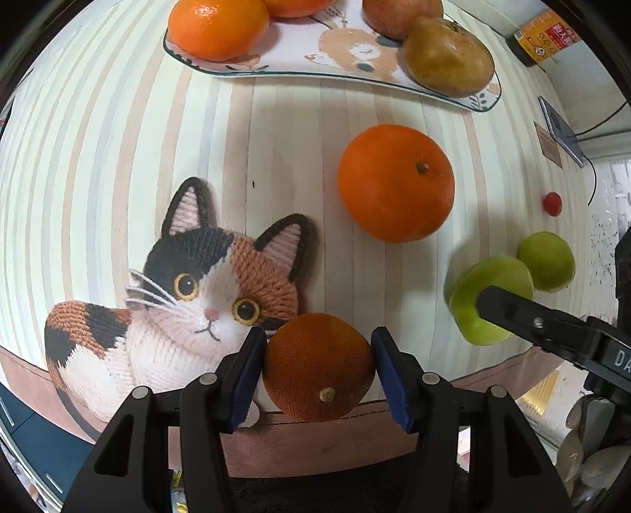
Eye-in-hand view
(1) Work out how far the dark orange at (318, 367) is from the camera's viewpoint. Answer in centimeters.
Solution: About 8 cm.
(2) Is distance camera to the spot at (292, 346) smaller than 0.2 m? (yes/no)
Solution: Yes.
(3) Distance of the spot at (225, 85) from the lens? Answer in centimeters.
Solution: About 12 cm.
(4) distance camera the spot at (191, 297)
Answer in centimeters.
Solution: About 13 cm.
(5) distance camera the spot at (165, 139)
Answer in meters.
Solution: About 0.12 m.
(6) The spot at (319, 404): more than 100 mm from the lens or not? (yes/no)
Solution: No.
